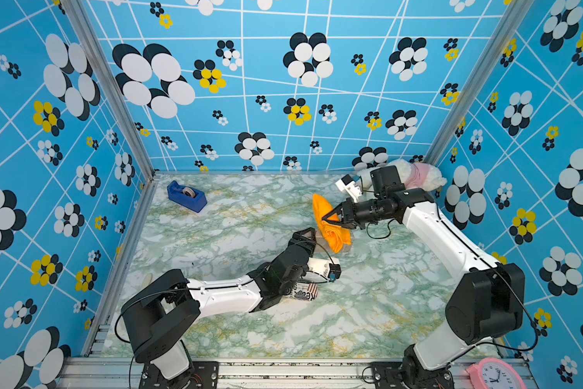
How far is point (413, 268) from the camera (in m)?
0.947
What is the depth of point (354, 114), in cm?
105.8
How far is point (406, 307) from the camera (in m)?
0.870
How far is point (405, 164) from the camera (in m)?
1.098
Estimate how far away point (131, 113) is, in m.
1.039
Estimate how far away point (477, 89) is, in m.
0.929
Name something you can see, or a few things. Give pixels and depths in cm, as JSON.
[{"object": "blue tape dispenser", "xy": [194, 200], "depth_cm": 107.1}]
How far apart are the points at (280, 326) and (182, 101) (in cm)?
81.7
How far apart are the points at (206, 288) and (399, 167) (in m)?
0.880
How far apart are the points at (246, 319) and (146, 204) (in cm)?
62.1
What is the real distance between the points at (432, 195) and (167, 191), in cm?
108.4
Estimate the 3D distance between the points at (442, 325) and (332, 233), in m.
0.303
